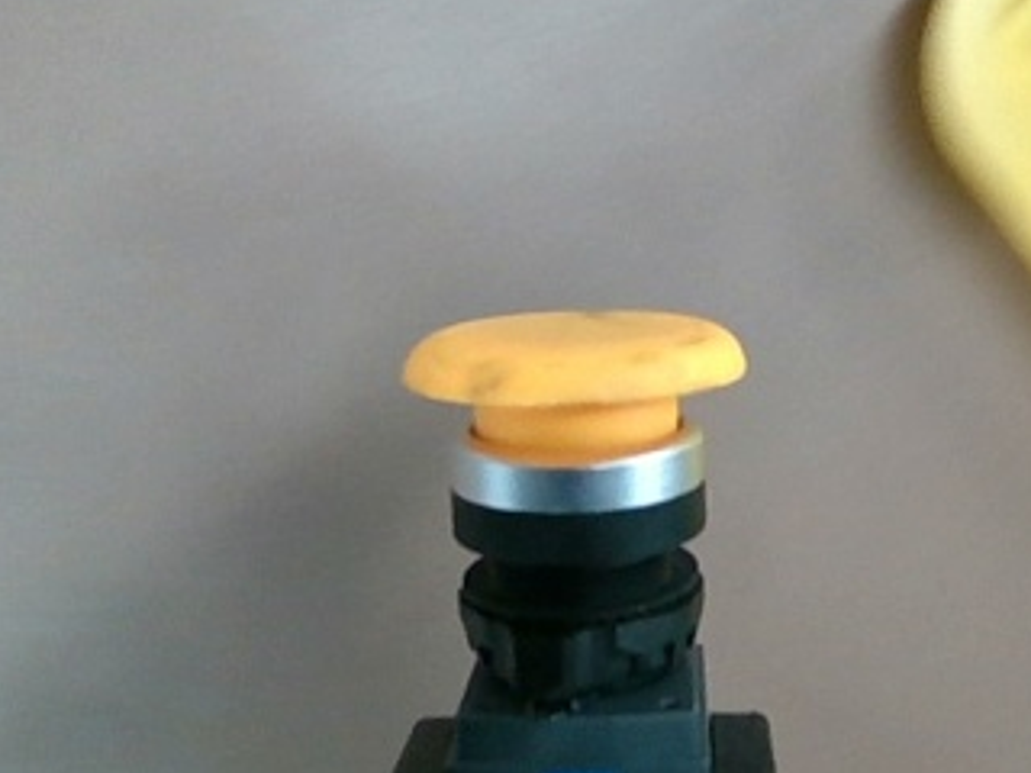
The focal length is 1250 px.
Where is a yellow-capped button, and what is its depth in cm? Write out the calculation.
Location: (558, 388)
Endpoints: (421, 393), (733, 381)
Apparent size = sqrt((733 - 421)**2 + (393 - 381)**2) = 312 px
Real size ~ 3.4 cm
Depth = focal length * real size / apparent size = 1250 * 3.4 / 312 = 13.6 cm
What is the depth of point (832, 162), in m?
0.31
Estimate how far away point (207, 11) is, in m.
0.28
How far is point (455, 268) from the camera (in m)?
0.30
